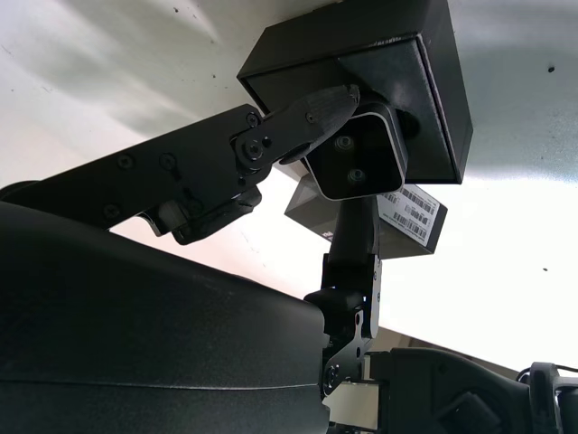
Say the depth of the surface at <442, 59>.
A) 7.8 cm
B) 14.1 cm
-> B
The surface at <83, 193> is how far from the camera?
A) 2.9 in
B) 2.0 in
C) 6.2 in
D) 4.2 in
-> A
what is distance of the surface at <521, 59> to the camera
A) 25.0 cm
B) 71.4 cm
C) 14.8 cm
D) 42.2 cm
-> C
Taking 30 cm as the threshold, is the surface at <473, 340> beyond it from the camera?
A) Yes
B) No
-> A
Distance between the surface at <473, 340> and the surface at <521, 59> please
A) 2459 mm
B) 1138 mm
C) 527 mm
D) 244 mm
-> C
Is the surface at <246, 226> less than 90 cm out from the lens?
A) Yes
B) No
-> A
